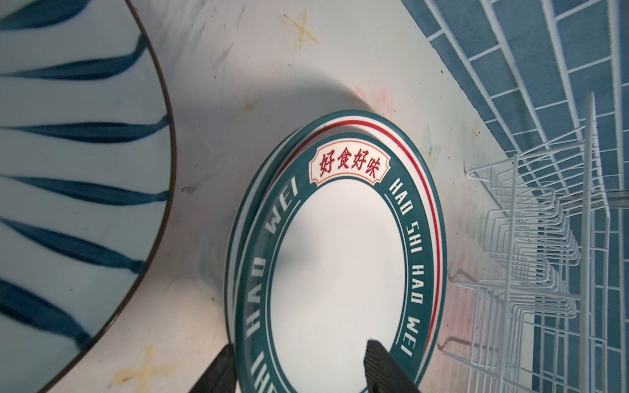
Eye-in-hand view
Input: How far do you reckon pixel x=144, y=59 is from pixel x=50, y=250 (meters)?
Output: 0.080 m.
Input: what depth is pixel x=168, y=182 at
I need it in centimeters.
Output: 9.9 cm.
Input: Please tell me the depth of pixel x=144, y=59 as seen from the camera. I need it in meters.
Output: 0.100 m.
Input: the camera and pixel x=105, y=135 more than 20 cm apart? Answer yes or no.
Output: No.
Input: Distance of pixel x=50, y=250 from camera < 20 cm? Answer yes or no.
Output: Yes.
